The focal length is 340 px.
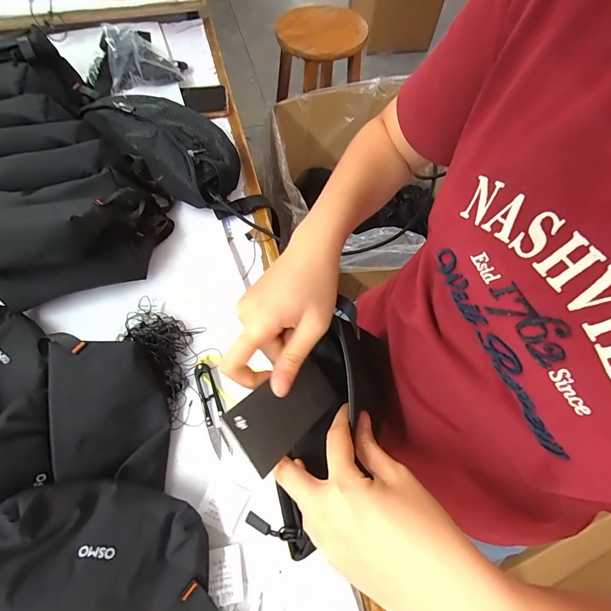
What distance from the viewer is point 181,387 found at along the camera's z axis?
15.14 inches

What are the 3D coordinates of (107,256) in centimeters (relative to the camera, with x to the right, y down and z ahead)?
(-23.5, -5.8, 40.1)

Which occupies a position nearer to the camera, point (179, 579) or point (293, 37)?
point (179, 579)

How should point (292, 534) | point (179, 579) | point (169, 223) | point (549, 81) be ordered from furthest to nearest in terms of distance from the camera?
point (169, 223) → point (179, 579) → point (292, 534) → point (549, 81)

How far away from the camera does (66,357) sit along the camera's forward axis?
1.098 ft

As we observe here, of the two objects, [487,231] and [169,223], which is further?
[169,223]

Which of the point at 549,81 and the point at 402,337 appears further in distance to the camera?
the point at 402,337

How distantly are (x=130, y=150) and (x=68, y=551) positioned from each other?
47.0 cm

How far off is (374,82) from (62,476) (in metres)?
1.063

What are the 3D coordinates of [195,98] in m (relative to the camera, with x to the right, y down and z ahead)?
(-0.210, -0.393, 0.643)

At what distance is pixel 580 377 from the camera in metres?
0.182

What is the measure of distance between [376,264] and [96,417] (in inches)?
20.36

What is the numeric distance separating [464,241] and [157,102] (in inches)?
21.51

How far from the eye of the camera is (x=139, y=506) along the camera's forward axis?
30.0 centimetres

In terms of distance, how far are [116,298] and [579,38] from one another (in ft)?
1.580

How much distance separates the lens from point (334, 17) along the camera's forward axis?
1.082 meters

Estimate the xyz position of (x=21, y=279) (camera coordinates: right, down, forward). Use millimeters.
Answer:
(-316, -29, 376)

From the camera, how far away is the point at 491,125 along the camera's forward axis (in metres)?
0.222

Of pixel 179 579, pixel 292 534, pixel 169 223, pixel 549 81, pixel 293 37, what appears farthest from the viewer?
pixel 293 37

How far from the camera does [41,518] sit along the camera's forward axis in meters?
0.265

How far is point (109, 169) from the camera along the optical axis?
42.8cm

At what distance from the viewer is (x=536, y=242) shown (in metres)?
0.201

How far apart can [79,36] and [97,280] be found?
599 mm
